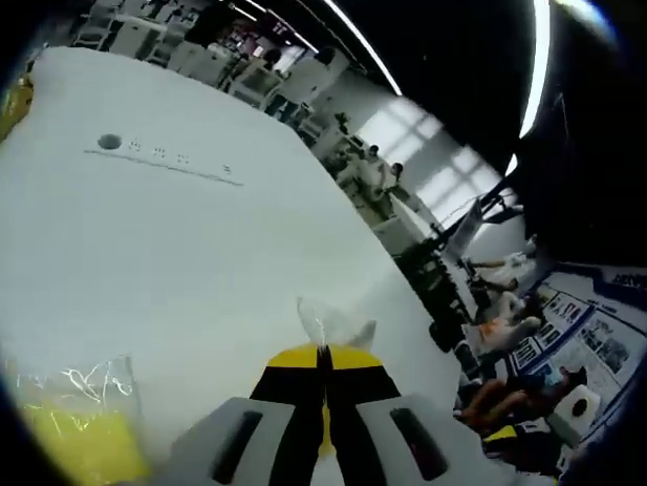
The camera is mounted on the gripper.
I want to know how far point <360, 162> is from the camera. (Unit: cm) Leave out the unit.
362.1
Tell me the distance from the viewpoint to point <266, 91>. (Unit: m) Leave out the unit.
2.153
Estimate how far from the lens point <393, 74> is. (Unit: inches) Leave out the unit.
156.4
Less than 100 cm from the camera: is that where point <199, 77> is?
No
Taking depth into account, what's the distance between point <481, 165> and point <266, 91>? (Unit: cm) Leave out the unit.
431.0
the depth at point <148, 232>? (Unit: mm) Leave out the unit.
174
